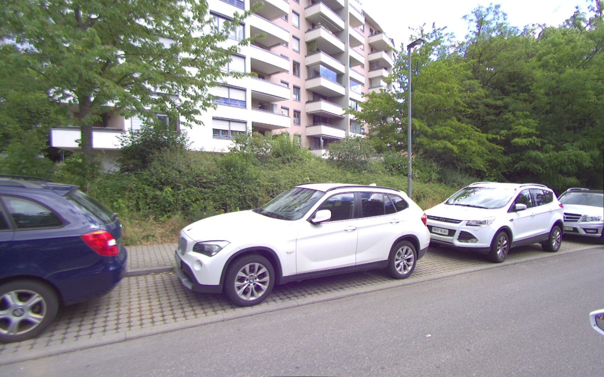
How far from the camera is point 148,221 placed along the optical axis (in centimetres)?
723

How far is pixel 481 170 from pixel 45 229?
20.1 m

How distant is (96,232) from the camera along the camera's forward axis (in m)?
3.38

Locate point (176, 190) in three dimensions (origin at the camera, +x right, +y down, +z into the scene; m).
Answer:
(-3.27, 0.00, 7.94)

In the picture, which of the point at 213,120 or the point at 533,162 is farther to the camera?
the point at 213,120

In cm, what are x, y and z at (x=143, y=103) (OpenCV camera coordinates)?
(-356, -185, 685)

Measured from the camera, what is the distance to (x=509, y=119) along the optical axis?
686 inches

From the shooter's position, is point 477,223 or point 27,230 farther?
point 477,223

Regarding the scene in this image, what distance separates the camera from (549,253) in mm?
7832

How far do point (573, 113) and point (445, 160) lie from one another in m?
7.39

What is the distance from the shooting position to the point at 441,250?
24.3 feet

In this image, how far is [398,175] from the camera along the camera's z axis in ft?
45.4

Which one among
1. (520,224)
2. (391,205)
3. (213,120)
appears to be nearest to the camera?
(391,205)

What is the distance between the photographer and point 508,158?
17.2 meters

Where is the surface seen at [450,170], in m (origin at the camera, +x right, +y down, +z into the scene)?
(7.39, -0.99, 15.71)

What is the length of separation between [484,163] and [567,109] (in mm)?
6706

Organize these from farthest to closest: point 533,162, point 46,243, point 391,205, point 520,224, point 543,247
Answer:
point 533,162
point 543,247
point 520,224
point 391,205
point 46,243

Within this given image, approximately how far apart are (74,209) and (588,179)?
28.2 meters

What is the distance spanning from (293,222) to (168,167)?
201 inches

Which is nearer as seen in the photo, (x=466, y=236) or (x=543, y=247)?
(x=466, y=236)

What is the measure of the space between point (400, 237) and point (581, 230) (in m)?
7.79

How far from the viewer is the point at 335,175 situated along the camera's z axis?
1078 centimetres

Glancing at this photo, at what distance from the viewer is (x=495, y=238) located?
660 centimetres
